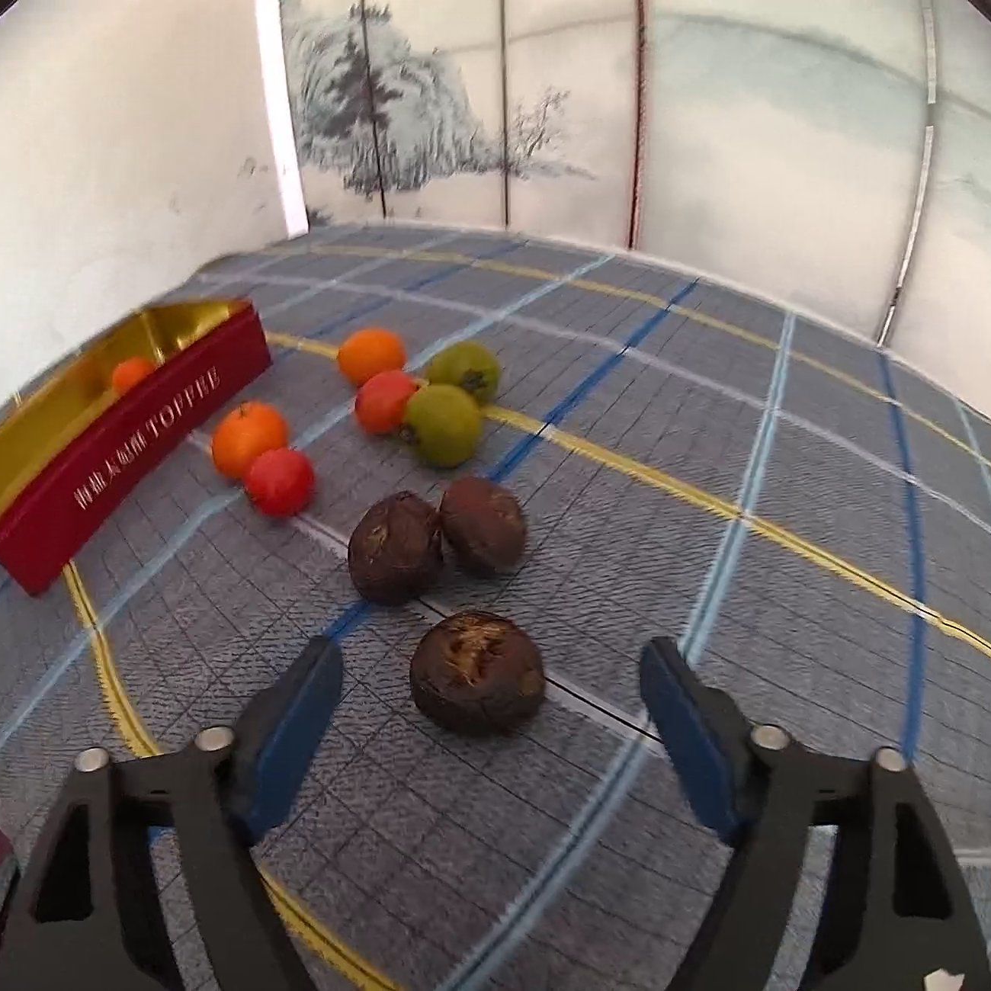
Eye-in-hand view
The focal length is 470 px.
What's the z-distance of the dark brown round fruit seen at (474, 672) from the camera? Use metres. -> Around 0.122 m.
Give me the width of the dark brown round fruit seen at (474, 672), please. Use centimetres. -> Close to 3.7 cm.
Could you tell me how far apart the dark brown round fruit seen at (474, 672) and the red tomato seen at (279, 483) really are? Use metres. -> Straight line: 0.114 m.
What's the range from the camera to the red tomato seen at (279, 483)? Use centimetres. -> Maybe 17.8 cm.
